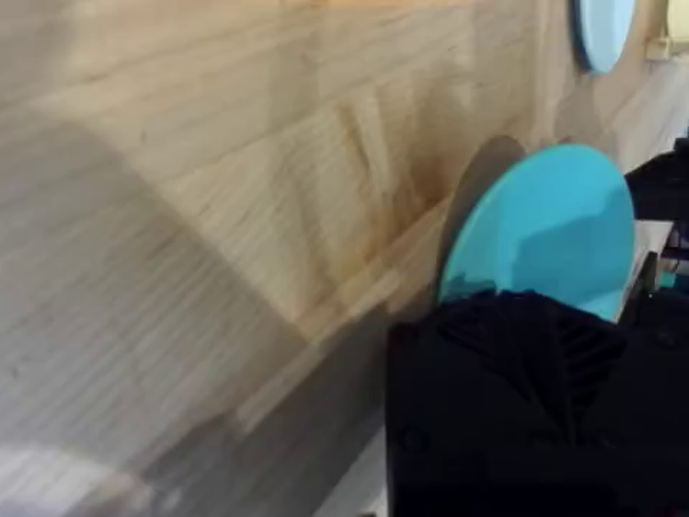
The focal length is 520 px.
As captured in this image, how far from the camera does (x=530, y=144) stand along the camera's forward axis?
0.799 ft

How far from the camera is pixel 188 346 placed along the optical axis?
10.7 centimetres

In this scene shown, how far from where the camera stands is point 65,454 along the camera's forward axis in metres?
0.09

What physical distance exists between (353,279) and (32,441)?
0.278ft

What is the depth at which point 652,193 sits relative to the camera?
25.0 centimetres

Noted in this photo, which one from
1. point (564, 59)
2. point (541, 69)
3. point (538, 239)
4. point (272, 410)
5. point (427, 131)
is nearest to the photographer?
point (272, 410)

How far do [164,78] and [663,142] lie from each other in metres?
0.64

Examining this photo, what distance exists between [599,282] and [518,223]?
0.05 metres

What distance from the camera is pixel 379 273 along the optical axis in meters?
0.16

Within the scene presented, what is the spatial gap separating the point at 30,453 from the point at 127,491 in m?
0.02

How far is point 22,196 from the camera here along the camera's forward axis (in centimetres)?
8.0

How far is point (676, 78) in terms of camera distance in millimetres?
581

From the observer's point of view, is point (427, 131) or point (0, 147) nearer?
point (0, 147)

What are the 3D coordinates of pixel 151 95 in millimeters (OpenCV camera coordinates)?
(-33, -28, 92)

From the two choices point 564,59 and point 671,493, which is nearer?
point 671,493

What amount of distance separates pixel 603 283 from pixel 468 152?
81mm

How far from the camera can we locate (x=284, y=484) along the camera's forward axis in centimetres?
13.9

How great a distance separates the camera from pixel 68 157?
0.08 meters

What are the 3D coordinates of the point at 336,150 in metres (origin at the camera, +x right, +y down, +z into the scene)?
(-0.002, -0.027, 0.133)

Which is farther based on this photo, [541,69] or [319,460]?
[541,69]

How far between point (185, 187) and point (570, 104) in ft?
0.81

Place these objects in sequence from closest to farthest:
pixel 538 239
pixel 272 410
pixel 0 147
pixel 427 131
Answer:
pixel 0 147 < pixel 272 410 < pixel 427 131 < pixel 538 239

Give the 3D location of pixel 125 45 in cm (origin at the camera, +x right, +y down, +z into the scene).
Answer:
(-3.5, -3.5, 8.8)
